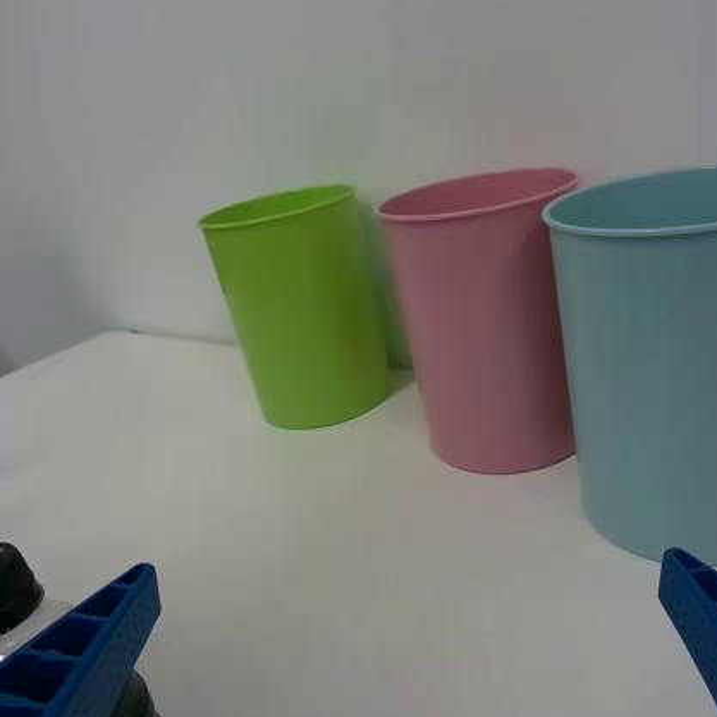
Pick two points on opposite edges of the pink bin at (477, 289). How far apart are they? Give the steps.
True size ≈ 26.4 cm
Edge pixels: (478, 176), (478, 471)
Size in pixels = 471 − 176 = 295 px
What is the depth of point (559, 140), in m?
0.579
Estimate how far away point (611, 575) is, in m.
0.442
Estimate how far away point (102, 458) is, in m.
0.745
